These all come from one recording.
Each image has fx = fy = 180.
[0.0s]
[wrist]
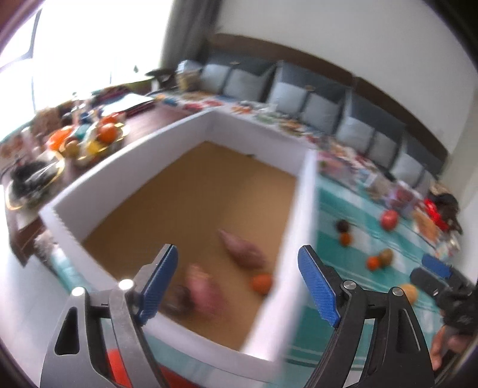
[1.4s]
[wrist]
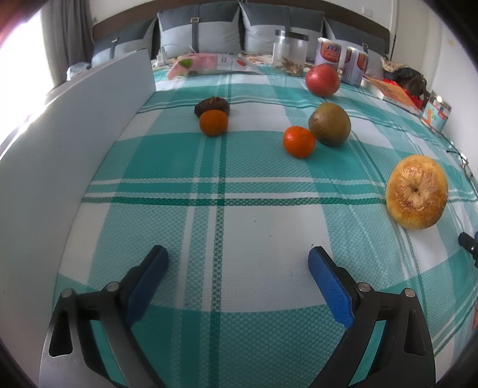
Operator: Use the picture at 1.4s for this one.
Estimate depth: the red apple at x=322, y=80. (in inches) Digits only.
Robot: 9.6
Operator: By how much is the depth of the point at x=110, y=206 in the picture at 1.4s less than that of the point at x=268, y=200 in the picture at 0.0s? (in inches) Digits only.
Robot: 10.0
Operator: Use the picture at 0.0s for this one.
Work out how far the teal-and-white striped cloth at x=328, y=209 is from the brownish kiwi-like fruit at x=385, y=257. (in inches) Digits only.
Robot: 7.8
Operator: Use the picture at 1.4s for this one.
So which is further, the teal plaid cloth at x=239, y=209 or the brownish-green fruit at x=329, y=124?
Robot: brownish-green fruit
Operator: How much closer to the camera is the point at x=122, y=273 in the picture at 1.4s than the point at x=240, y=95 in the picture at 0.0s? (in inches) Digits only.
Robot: 45.1
